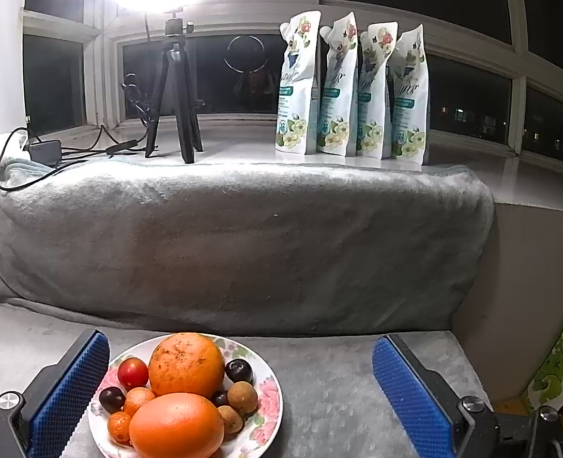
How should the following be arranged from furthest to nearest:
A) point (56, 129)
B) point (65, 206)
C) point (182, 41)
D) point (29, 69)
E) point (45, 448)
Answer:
point (56, 129), point (29, 69), point (182, 41), point (65, 206), point (45, 448)

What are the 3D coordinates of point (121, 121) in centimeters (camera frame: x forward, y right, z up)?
(101.1, -57.0, 40.1)

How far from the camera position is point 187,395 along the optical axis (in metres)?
0.218

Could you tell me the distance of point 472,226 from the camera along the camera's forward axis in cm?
32.8

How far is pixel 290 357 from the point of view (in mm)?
340

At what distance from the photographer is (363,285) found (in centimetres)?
35.7

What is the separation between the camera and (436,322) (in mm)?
374

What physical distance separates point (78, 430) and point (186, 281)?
20.4 cm

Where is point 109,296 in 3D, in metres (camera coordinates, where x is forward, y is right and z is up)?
(0.344, -0.209, -0.083)

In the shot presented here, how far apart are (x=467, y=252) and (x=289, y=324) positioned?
0.237 metres

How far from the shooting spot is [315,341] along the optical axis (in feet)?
1.197

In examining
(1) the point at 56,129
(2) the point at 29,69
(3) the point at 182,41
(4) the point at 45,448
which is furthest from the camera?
(1) the point at 56,129

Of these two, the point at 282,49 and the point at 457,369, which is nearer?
the point at 457,369

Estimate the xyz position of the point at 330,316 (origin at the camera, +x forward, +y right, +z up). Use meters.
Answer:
(0.372, 0.060, -0.104)

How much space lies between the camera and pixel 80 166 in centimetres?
32.2

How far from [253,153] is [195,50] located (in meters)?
0.747

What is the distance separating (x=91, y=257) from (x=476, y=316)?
1.737 ft

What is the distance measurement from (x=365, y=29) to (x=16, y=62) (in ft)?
3.345

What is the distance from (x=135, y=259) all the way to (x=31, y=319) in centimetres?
21.6

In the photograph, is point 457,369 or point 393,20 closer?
point 457,369

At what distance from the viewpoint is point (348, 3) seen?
871mm

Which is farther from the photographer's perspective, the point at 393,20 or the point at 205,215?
the point at 393,20

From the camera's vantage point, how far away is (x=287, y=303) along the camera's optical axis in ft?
1.196
